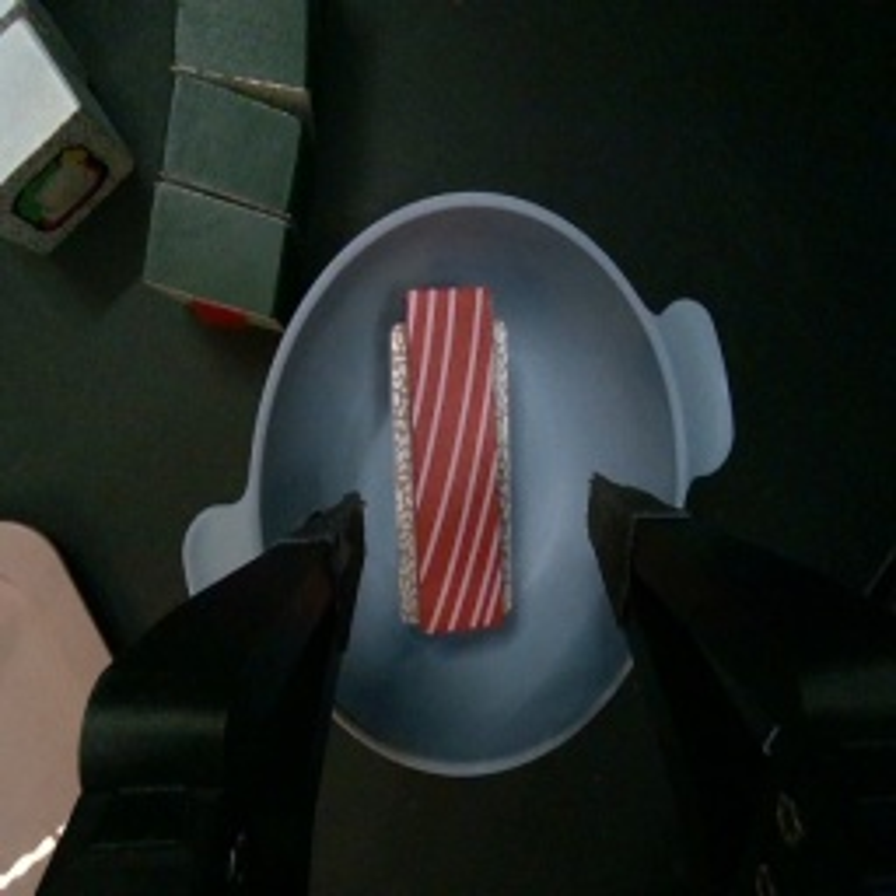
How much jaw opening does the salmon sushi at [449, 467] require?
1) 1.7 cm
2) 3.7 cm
2) 3.7 cm
